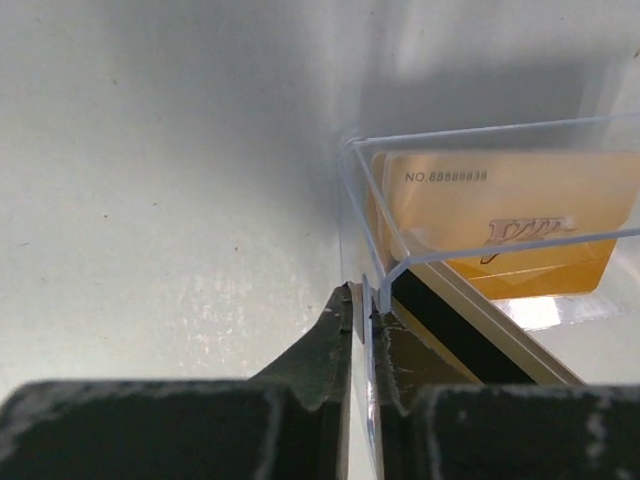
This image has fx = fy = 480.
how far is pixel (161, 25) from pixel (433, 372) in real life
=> 97 mm
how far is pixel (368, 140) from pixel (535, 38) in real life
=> 59 mm
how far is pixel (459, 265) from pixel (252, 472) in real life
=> 128 mm
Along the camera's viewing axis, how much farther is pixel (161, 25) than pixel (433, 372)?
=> 32 mm
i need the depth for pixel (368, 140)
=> 140 mm
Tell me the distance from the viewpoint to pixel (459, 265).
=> 149 mm
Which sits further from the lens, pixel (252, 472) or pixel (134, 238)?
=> pixel (134, 238)
